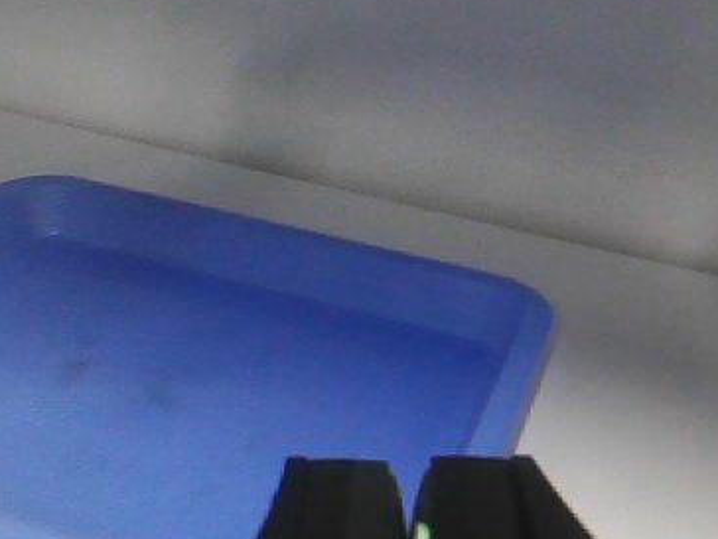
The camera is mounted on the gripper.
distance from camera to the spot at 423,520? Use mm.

Roughly 104 millimeters.

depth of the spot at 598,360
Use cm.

Roughly 50.1 centimeters.

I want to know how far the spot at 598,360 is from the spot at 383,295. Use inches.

Roughly 4.6 inches.

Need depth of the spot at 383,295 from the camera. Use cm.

Roughly 51.7 centimeters.

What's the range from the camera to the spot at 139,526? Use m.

Roughly 0.373 meters.

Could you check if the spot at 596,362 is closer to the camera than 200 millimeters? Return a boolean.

False

